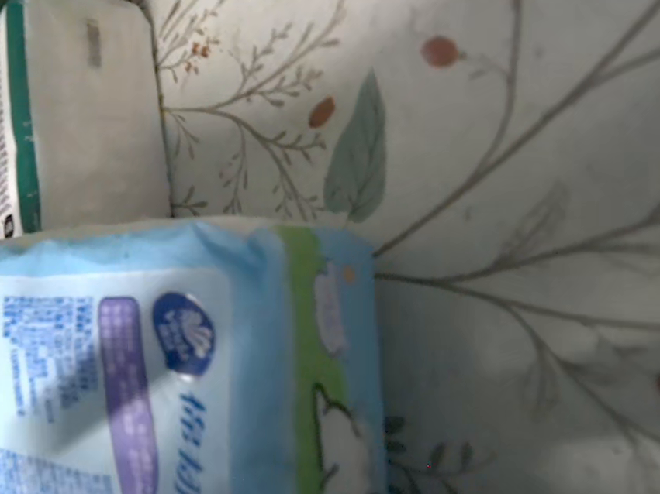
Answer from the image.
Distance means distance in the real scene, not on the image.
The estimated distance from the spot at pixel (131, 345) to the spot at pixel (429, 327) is 6.9 cm.
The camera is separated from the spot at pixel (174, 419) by 8.5 cm.
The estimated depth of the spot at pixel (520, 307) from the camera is 11.8 cm.
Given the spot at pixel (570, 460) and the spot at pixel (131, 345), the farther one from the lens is the spot at pixel (570, 460).
